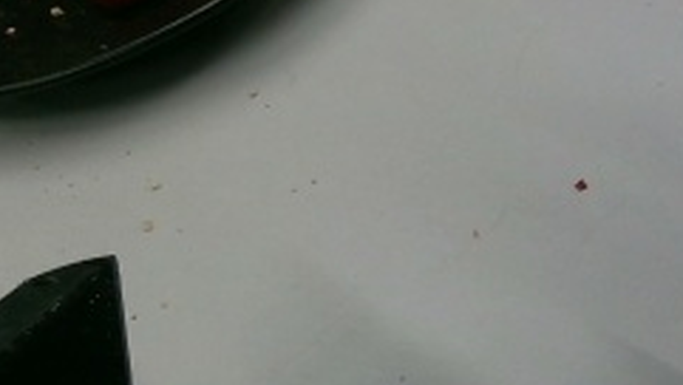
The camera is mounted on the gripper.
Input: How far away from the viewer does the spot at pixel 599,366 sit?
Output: I'd say 11.3 centimeters.
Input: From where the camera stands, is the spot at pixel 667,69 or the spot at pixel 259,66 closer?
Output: The nearer one is the spot at pixel 667,69.
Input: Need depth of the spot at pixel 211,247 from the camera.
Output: Somewhere near 15.3 centimeters.
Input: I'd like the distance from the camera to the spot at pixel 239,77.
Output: About 19.2 centimeters from the camera.
